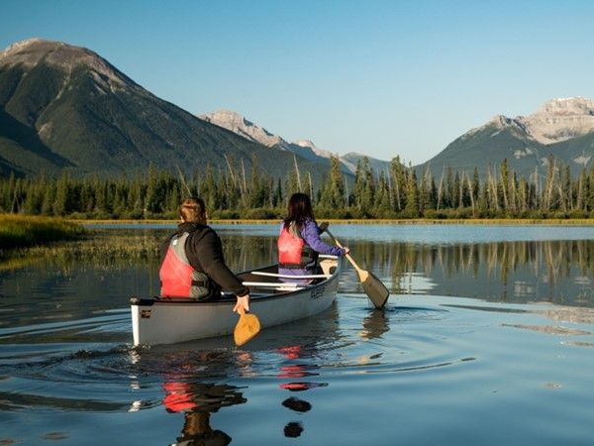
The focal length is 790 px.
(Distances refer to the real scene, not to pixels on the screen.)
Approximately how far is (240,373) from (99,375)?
1787mm

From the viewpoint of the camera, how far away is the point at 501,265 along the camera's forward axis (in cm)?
2989

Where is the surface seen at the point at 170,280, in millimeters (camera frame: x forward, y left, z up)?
(11750, 1877, -861)

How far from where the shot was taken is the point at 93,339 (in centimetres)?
1302

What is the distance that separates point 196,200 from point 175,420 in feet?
14.1

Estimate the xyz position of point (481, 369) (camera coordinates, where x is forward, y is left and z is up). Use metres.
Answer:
(10.67, -2.50, -1.98)

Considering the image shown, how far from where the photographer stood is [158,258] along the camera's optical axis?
32.3 m

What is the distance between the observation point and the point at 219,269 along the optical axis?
10.8 m

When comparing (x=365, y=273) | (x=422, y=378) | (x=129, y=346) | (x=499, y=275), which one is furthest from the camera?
(x=499, y=275)

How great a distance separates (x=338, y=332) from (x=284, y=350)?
7.55 ft

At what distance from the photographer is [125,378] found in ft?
32.4

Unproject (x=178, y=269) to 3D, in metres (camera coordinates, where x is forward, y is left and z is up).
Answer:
(11.65, 1.74, -0.68)

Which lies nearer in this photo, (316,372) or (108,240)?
(316,372)

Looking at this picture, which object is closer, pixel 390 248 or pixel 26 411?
pixel 26 411

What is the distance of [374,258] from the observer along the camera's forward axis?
3393 cm

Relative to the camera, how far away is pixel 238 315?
12756mm

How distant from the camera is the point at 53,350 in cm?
1189

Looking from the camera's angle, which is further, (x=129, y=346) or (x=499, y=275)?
(x=499, y=275)

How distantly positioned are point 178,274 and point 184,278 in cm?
11

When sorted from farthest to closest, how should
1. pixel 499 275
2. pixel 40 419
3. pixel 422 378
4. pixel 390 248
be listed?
pixel 390 248, pixel 499 275, pixel 422 378, pixel 40 419

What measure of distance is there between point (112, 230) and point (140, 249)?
36.5 m

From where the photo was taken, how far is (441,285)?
73.5ft

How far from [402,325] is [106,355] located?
19.2ft
